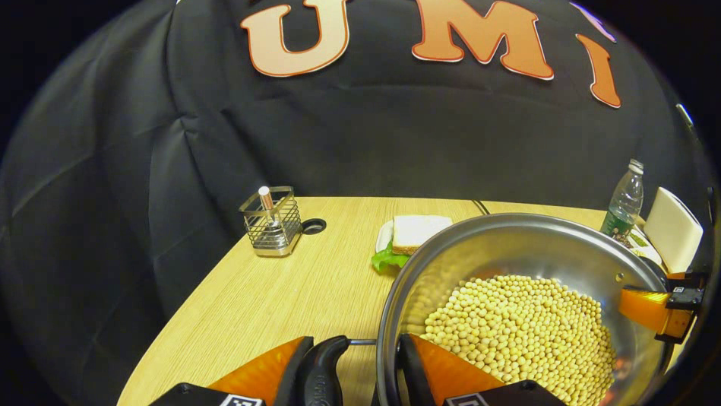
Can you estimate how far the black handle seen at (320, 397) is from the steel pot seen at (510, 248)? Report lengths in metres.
My estimate is 0.211 m.
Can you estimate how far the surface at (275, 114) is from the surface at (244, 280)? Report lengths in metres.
My estimate is 0.486 m.
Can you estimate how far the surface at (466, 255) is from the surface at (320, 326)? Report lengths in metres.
My estimate is 0.197 m.
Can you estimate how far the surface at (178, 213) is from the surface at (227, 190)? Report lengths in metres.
My estimate is 0.174 m.
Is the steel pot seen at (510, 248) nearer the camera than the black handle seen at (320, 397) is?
No.
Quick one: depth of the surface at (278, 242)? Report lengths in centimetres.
It's 38.8 cm away.
